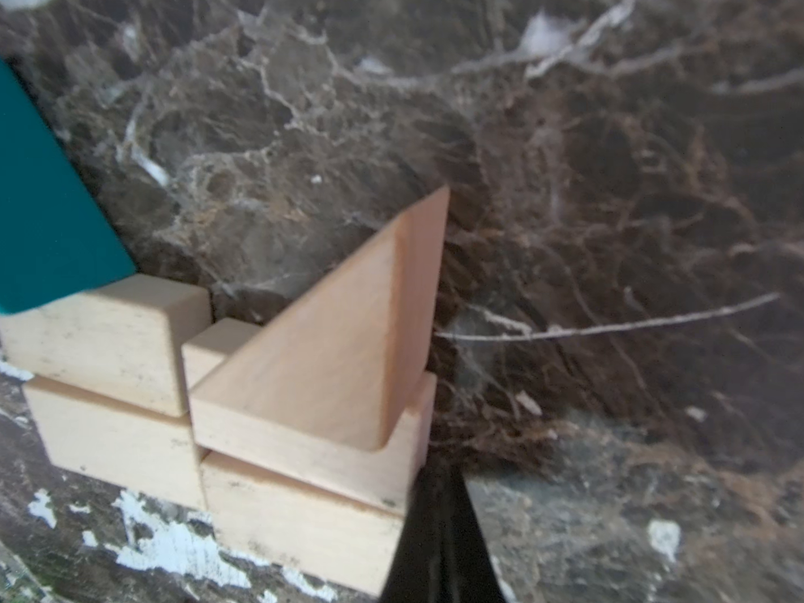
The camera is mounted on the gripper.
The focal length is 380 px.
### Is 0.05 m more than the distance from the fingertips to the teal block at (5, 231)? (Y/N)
N

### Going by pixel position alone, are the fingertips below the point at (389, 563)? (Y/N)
N.

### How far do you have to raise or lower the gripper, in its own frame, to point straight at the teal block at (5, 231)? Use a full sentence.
The TCP, moving up or down in the end effector's frame to center on the teal block at (5, 231), needs to go 0.058 m up.

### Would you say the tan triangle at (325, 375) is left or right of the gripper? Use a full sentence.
The tan triangle at (325, 375) is positioned to the gripper's left.

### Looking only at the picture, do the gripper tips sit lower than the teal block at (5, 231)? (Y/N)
Y.

